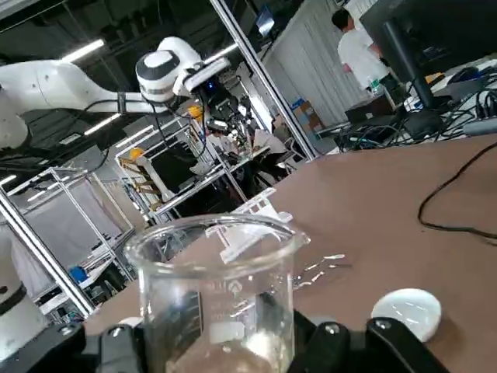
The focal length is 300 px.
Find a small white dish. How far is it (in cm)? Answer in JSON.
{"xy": [415, 307], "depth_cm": 30.1}
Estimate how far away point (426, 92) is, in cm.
96.8
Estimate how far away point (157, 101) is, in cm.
73.4
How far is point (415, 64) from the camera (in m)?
0.96
